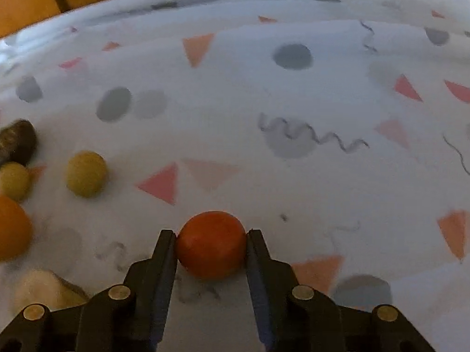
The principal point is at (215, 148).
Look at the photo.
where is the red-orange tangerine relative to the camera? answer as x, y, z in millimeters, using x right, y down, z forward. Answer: (1, 34, 105)
